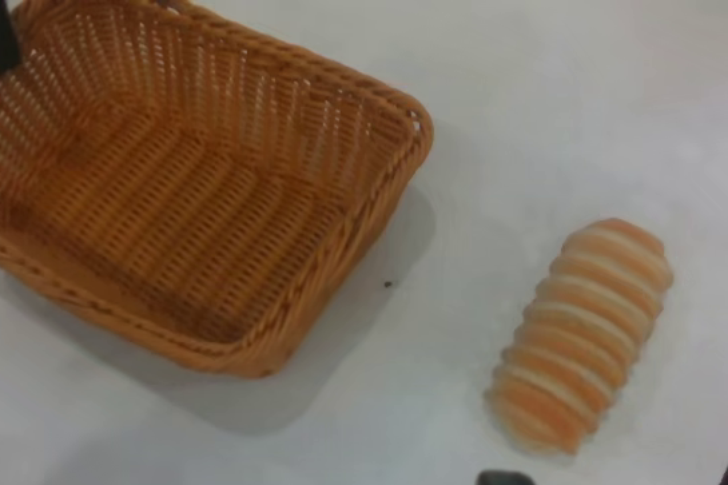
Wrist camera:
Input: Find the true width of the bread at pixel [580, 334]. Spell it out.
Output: six centimetres
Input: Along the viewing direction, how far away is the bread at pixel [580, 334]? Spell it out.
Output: forty-three centimetres
